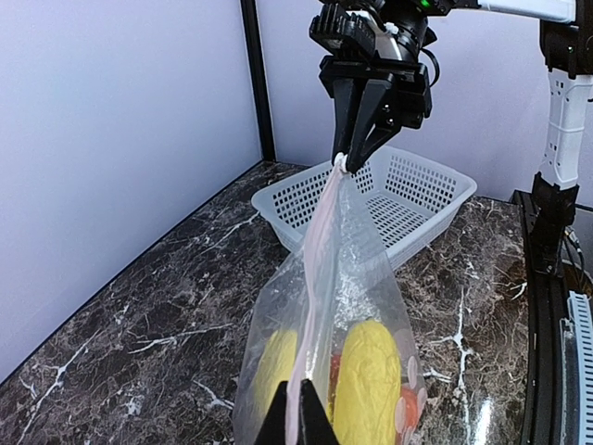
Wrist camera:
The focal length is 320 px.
farther target (the spot at 178,394, the spot at 527,263) = spot at 527,263
camera range to the spot at 98,358 (cm) = 40.4
the spot at 204,343 depth value (cm) = 42.6
far object the spot at 523,193 vs the spot at 66,90 = spot at 523,193
camera-to-spot at 266,122 distance (cm) = 92.4
